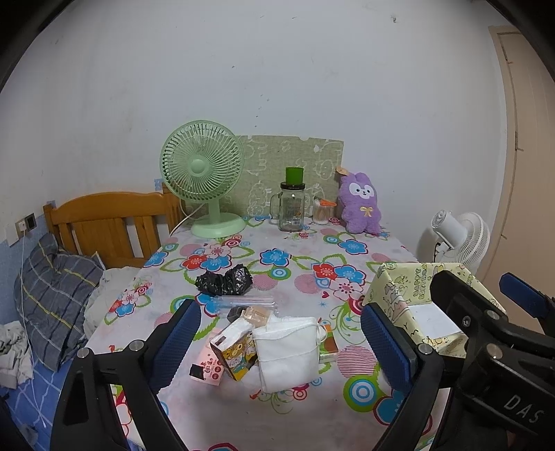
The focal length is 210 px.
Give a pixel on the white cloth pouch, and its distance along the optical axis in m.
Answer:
[286, 350], 0.211 m

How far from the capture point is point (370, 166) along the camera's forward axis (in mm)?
701

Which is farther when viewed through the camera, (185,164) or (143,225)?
(143,225)

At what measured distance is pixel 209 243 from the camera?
563mm

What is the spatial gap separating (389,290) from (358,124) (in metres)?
0.628

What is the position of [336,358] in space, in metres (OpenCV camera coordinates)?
(0.075, 0.155, 0.250)

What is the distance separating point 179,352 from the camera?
0.081m

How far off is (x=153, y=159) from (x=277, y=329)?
29.33 inches

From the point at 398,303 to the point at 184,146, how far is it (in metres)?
0.525

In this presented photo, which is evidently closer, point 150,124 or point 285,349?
point 285,349

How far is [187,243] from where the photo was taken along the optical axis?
21.96 inches

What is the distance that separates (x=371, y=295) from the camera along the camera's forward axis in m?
0.305

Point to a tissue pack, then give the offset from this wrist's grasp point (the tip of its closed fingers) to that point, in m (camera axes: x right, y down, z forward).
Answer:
[234, 352], offset (-0.048, 0.083, 0.074)

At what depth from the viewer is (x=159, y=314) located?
31.4 centimetres

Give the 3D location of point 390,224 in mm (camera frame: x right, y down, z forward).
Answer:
(461, -74, 807)

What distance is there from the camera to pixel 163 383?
2.41 inches

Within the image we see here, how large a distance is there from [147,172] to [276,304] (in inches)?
26.98

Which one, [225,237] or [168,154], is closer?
[168,154]

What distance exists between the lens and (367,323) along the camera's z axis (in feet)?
0.325
